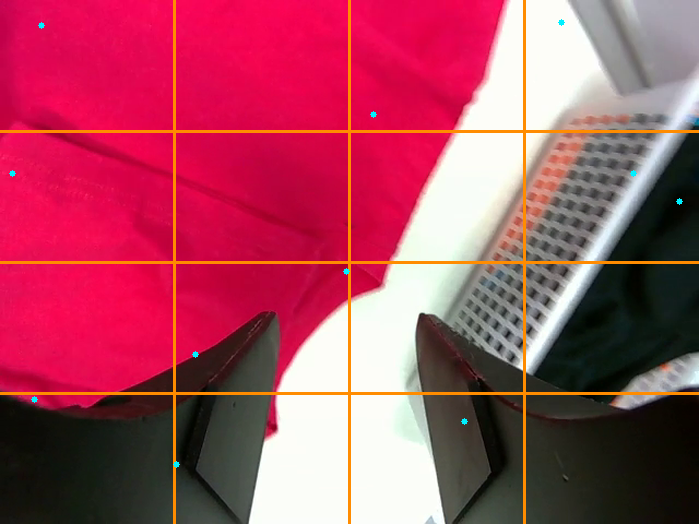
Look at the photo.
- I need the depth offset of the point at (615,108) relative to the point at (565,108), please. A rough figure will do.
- Something like -2 inches.
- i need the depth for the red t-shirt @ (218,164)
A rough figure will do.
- It's 9 inches away.
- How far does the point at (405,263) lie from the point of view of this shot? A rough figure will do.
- The point at (405,263) sits about 13 inches away.
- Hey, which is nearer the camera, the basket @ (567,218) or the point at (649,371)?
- Looks like the basket @ (567,218).
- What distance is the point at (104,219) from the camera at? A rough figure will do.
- Depth: 9 inches.
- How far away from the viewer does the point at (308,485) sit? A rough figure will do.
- The depth is 14 inches.
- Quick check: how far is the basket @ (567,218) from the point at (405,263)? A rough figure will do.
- roughly 4 inches
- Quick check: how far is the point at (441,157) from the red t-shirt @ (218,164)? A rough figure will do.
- roughly 6 inches
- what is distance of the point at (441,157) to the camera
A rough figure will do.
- Close to 11 inches.
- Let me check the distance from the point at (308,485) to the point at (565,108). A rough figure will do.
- Approximately 15 inches.
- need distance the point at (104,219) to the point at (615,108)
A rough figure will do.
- Roughly 12 inches.
